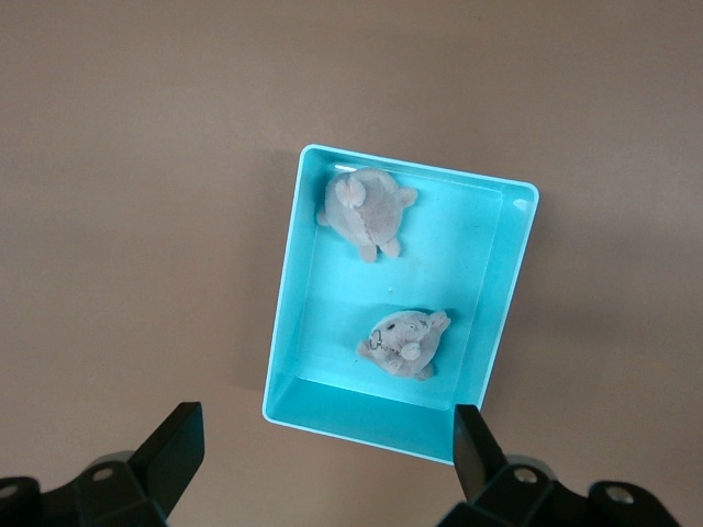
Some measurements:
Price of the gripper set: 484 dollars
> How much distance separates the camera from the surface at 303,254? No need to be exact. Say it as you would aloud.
five hundred sixteen millimetres
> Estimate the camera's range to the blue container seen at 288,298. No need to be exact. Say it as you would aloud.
four hundred ninety-four millimetres
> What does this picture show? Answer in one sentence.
Two small grey plush toys lie in a bright blue tray on a plain brown surface, with black gripper fingers at the bottom of the view.
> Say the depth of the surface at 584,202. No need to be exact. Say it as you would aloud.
five hundred six millimetres
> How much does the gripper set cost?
The gripper set costs 484 dollars.
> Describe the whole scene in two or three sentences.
A light blue rectangular tray sits at a slight angle on a smooth brownish surface, seen from above. Inside it are two grey stuffed toys, one near the top and one nearer the bottom. Two black gripper fingers reach in from the lower left and lower right.
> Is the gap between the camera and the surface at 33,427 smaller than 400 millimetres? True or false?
false
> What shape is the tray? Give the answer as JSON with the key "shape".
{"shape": "rectangular"}
